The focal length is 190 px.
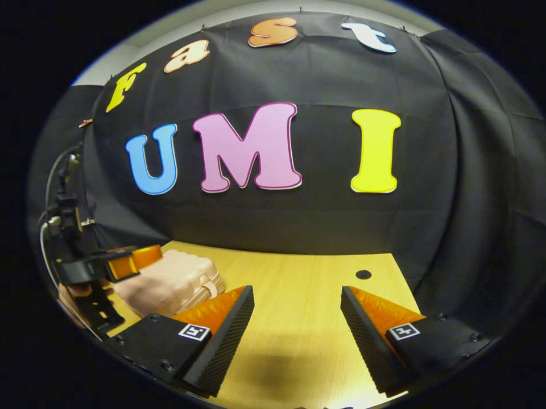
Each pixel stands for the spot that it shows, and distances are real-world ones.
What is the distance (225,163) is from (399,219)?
634 millimetres

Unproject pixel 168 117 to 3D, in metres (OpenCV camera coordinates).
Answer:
(-0.421, -0.384, 0.548)

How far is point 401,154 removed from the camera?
45.3 centimetres

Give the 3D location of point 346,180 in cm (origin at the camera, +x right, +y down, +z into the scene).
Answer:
(22.4, -8.4, 52.2)

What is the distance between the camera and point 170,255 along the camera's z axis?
48.2cm

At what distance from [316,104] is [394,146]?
28.3 cm

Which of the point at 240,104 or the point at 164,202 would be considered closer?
the point at 240,104

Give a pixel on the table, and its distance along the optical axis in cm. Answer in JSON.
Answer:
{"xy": [298, 272], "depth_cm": 58.4}

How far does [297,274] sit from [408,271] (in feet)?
1.639

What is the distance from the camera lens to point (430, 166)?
43.4 centimetres

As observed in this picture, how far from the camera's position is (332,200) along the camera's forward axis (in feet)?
1.821

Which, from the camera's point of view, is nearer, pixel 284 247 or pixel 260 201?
pixel 260 201

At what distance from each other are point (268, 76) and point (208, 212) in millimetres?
599

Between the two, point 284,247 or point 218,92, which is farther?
point 284,247

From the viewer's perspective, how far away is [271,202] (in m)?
0.604

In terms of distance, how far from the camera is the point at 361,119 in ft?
1.461

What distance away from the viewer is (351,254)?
62.9 cm

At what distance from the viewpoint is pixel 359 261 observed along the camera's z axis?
584 millimetres
